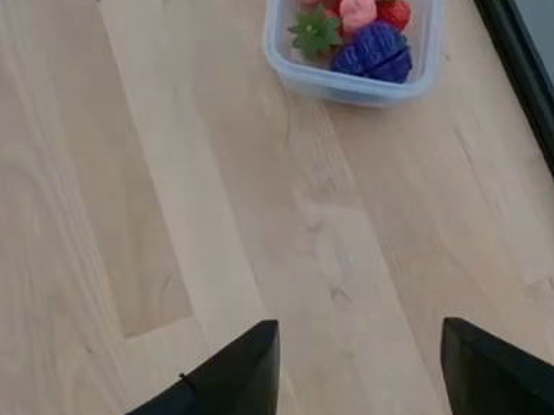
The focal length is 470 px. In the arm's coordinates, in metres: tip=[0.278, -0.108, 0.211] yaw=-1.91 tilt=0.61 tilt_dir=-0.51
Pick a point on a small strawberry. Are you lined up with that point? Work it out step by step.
Small strawberry: at (393, 16)
Going straight down, the gripper lands at: (294, 361)
Gap right in the image: about 0.071 m
Gap up in the image: about 0.259 m
Image right, in the arm's axes = (cos(yaw), sin(yaw)) = (cos(-1.91), sin(-1.91)) = (-0.333, -0.943)
Image up, in the arm's axes = (-sin(yaw), cos(yaw)) = (0.943, -0.333)
Move = gap right * image right + gap up * image up = 0.071 * (-0.333, -0.943) + 0.259 * (0.943, -0.333) = (0.221, -0.153) m
Goal = tip + move = (0.278, -0.108) + (0.221, -0.153) = (0.499, -0.261) m
Distance to move = sqrt(0.221^2 + (-0.153)^2) = 0.269 m
Lined up (within 0.02 m)? 0.269 >= 0.02, so no
